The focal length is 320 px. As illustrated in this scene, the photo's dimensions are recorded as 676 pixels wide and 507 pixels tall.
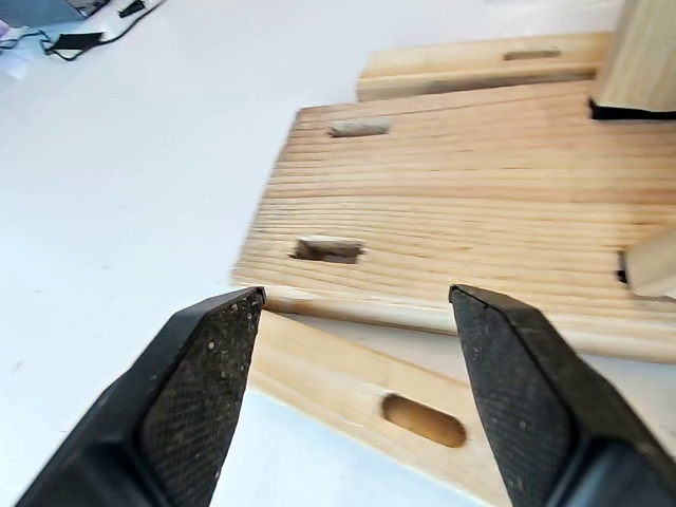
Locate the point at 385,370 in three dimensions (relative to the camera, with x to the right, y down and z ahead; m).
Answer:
(0.016, 0.040, 0.134)

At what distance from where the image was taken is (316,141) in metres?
0.221

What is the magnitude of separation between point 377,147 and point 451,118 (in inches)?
1.90

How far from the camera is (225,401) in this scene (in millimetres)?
74

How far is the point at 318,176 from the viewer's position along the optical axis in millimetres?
200

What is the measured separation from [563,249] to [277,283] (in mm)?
133

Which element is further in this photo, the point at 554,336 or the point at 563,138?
the point at 563,138

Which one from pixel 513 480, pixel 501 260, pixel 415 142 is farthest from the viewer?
pixel 415 142

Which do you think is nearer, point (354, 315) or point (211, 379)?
point (211, 379)

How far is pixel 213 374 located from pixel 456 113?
204 millimetres

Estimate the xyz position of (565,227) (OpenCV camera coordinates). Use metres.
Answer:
(0.097, -0.021, 0.142)

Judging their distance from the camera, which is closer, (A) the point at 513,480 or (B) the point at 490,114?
(A) the point at 513,480

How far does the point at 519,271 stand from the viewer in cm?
13.7

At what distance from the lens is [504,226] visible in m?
0.149

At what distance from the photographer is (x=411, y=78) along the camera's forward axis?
0.227 metres

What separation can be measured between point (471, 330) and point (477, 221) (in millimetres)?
87

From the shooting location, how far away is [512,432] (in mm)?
64

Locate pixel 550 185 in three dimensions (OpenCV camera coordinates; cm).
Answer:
(9.9, -4.3, 15.5)

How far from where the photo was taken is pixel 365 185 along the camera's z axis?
0.609 ft

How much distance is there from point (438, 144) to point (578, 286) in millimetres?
109

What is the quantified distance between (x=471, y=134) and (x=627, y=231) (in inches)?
3.71

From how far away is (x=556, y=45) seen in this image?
0.679ft

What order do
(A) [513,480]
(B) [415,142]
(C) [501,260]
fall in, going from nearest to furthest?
(A) [513,480]
(C) [501,260]
(B) [415,142]
